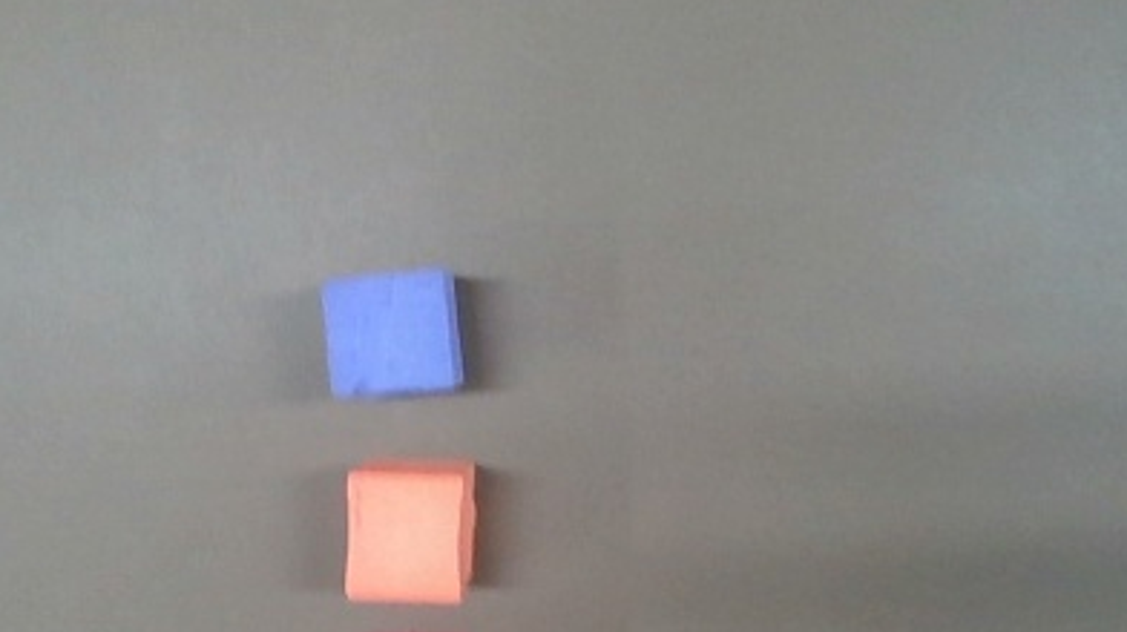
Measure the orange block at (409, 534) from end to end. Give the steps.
True size ≈ 7.0 cm
Edges: (408, 602), (412, 465)
Size in the image = sqrt((412 - 408)^2 + (602 - 465)^2) = 137 px
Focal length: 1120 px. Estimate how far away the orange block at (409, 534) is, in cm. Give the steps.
Depth = focal length * true size / size in the image = 1120 * 7.0 / 137 = 57.2 cm
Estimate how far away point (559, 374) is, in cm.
60.3
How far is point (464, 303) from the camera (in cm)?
60.3
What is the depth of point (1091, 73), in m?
0.56
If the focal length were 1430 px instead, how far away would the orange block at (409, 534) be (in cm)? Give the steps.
Depth = focal length * true size / size in the image = 1430 * 7.0 / 137 = 73.1 cm
